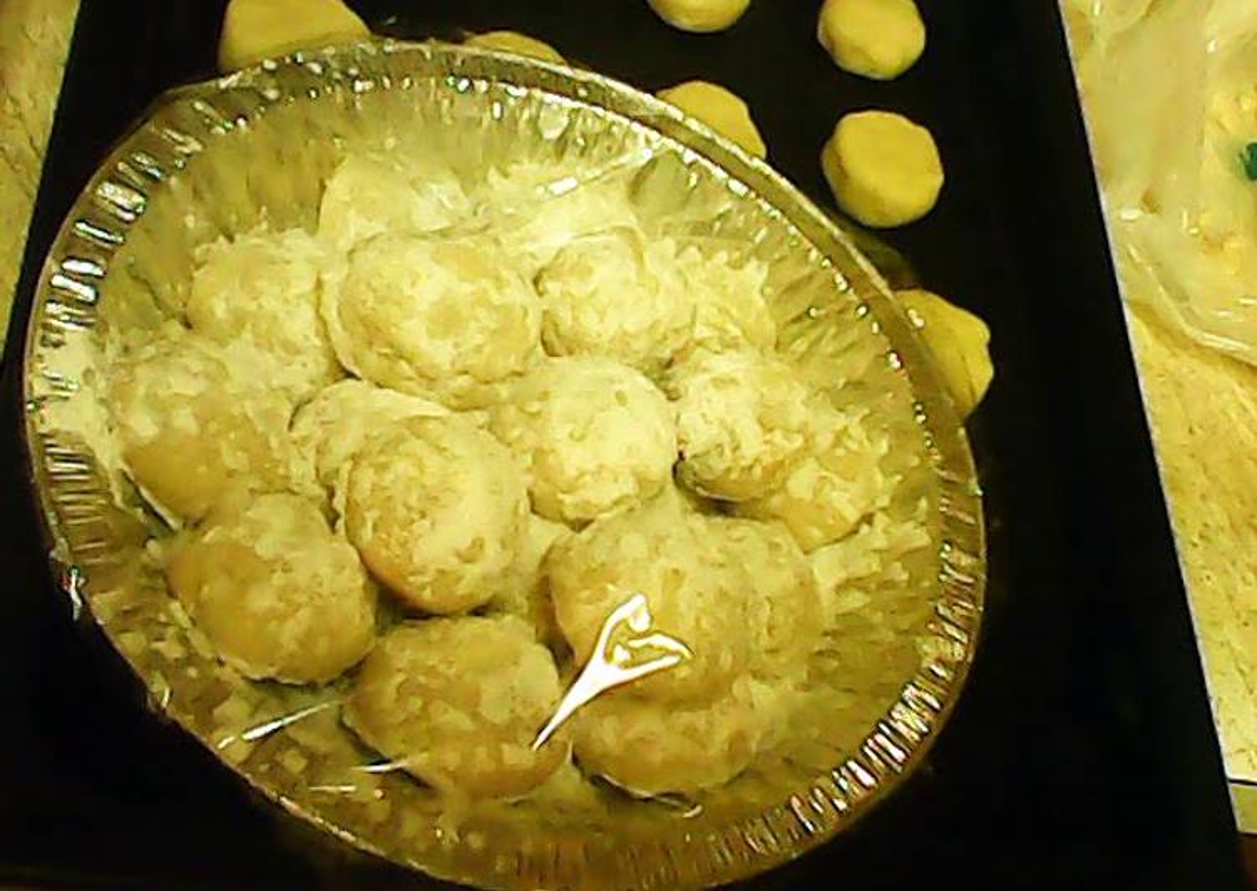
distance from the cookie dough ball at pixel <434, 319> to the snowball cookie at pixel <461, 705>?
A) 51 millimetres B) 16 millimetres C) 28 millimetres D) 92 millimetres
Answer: D
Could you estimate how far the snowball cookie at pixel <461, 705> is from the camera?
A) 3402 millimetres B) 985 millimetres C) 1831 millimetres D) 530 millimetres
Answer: D
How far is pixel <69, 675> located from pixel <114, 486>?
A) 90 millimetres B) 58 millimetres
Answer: B
